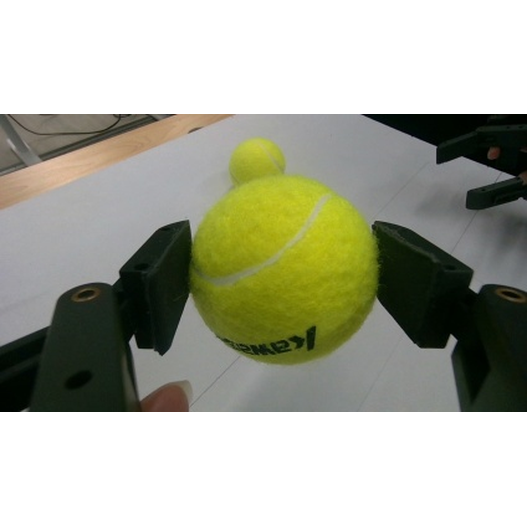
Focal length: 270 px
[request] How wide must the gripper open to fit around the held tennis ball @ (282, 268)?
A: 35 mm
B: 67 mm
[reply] B: 67 mm
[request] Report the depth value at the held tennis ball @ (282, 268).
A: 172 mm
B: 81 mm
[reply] B: 81 mm
